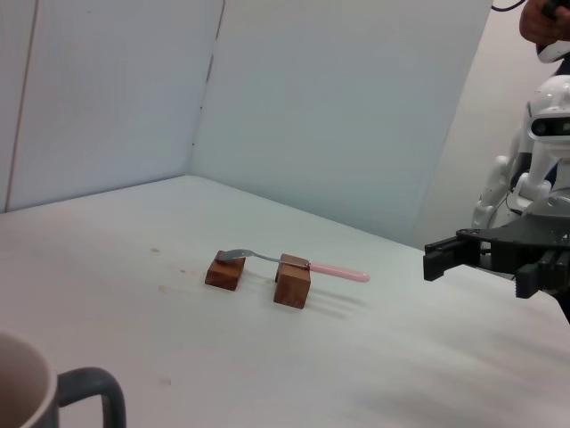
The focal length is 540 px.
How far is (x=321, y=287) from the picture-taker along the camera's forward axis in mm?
585

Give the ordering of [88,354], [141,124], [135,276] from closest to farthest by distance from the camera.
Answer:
[88,354] → [135,276] → [141,124]

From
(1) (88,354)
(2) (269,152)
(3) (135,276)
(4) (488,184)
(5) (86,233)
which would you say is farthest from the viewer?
(4) (488,184)

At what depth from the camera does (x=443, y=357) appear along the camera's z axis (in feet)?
1.629

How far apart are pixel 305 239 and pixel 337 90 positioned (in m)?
0.267

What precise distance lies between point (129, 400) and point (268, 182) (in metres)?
0.614

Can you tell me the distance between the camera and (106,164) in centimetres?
69.9

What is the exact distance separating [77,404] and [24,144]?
32.9 cm

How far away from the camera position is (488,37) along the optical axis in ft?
7.850

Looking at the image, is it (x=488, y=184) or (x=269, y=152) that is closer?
(x=269, y=152)

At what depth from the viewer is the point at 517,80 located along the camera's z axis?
2.354 metres

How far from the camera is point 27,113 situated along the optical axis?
1.781ft

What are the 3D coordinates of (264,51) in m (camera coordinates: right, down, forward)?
(-0.022, -0.264, 0.873)

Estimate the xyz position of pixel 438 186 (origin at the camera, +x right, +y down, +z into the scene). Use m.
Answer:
(0.743, -0.136, 2.534)

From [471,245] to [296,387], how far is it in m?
0.158

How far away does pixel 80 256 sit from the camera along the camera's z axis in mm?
505

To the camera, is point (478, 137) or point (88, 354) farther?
point (478, 137)

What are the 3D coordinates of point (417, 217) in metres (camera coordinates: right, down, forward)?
(0.222, 0.002, 0.873)

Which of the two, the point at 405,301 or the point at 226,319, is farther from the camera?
the point at 405,301

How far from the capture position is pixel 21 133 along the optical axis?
1.787 ft

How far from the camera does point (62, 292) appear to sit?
1.425ft

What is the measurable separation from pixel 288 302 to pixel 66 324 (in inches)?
7.97

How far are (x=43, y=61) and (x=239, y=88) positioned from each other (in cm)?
39.4
